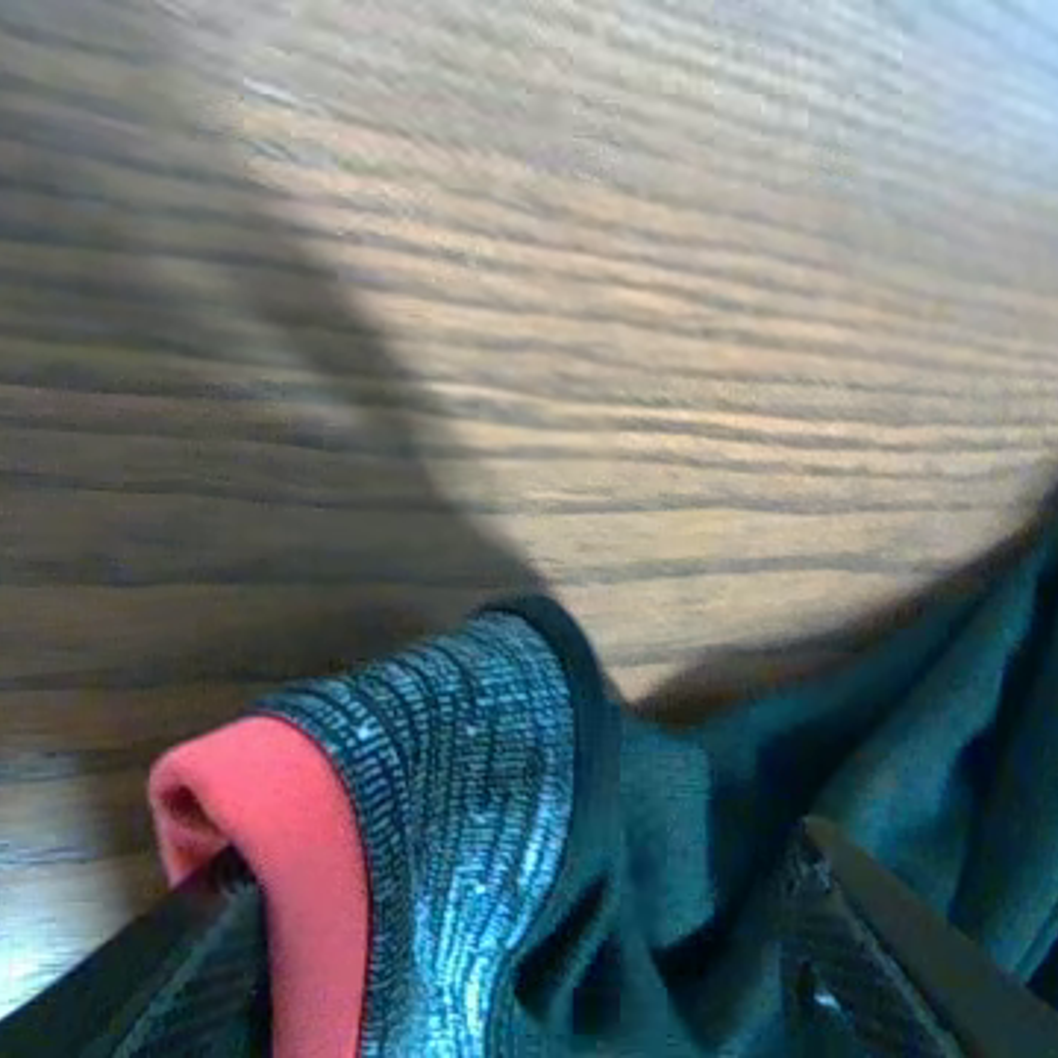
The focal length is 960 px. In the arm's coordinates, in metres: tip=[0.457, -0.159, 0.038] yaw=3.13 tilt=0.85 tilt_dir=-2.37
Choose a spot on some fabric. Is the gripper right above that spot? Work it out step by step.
Fabric: pixel (248, 792)
Going straight down, the gripper lands at: (437, 841)
Error right in the image ~ -0.025 m
Error up in the image ~ 0.009 m
Image right, in the arm's axes = (cos(yaw), sin(yaw)) = (cos(3.13), sin(3.13)) = (-1.000, 0.012)
Image up, in the arm's axes = (-sin(yaw), cos(yaw)) = (-0.012, -1.000)
Move = error right * image right + error up * image up = -0.025 * (-1.000, 0.012) + 0.009 * (-0.012, -1.000) = (0.025, -0.009) m
New position = tip + move = (0.457, -0.159) + (0.025, -0.009) = (0.482, -0.168) m
Distance to move = sqrt(0.025**2 + (-0.009)**2) = 0.027 m
Lined up (within 0.02 m)? 0.027 >= 0.02, so no
